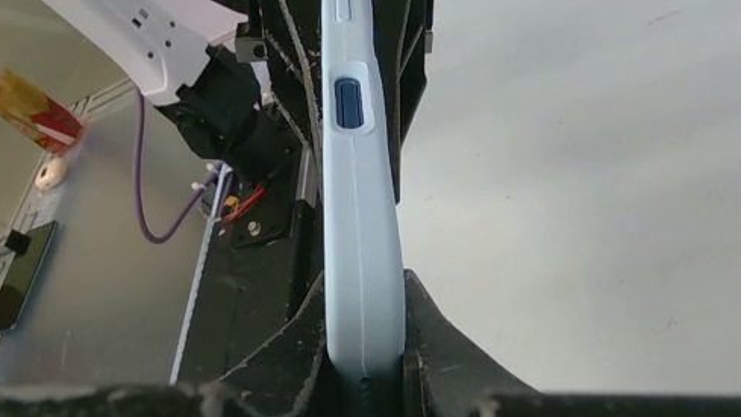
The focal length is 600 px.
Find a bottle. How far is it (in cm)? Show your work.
Pixel: (23, 106)
Endpoints: (5, 119), (32, 83)
Apparent span = √((32 − 5)² + (119 − 83)²) = 45 px
True span ≈ 6.7 cm
Distance from the camera = focal length × true span / apparent span = 600 × 6.7 / 45 = 89.3 cm
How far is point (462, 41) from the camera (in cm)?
59.3
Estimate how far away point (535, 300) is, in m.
0.41
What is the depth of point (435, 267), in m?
0.46
